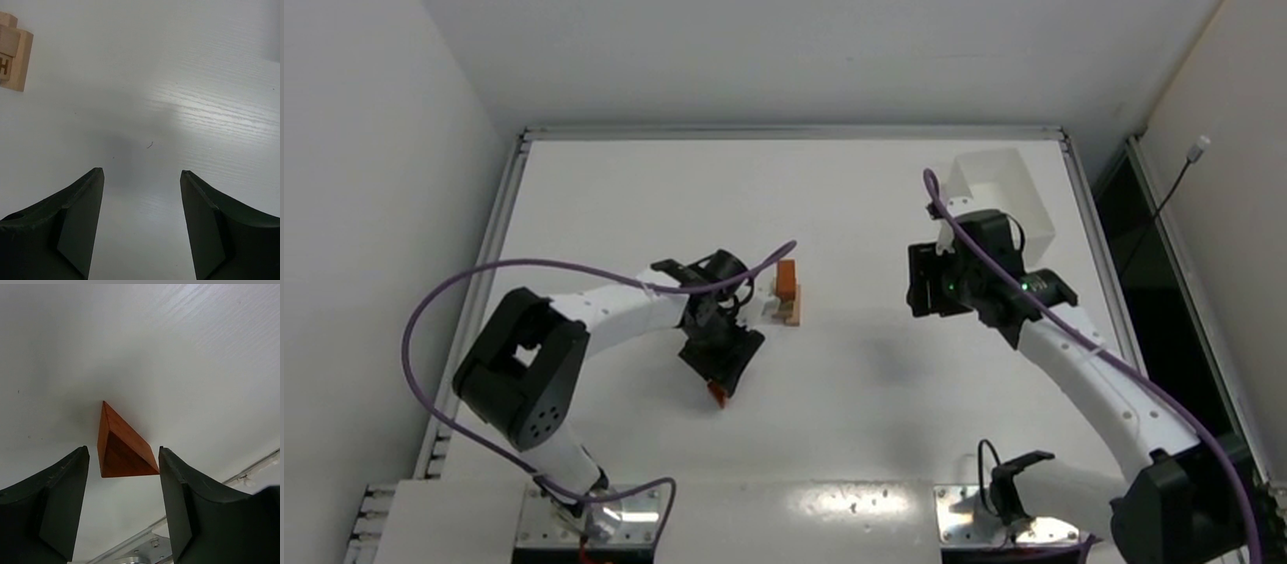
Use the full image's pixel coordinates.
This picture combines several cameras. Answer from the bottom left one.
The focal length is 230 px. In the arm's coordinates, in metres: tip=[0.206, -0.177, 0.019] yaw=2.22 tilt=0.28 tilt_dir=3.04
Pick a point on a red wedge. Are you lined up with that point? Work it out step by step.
Red wedge: at (122, 453)
Where the gripper would land: (122, 453)
Gap right in the picture ≈ -0.002 m
Gap up in the picture ≈ 0.008 m
Picture right, in the arm's axes = (cos(yaw), sin(yaw)) = (cos(2.22), sin(2.22)) = (-0.605, 0.797)
Picture up, in the arm's axes = (-sin(yaw), cos(yaw)) = (-0.797, -0.605)
Move = gap right * picture right + gap up * picture up = -0.002 * (-0.605, 0.797) + 0.008 * (-0.797, -0.605) = (-0.005, -0.006) m
Goal = tip + move = (0.206, -0.177) + (-0.005, -0.006) = (0.201, -0.183) m
Distance to move = sqrt((-0.005)^2 + (-0.006)^2) = 0.008 m
Lined up (within 0.02 m)? 0.008 < 0.02, so yes
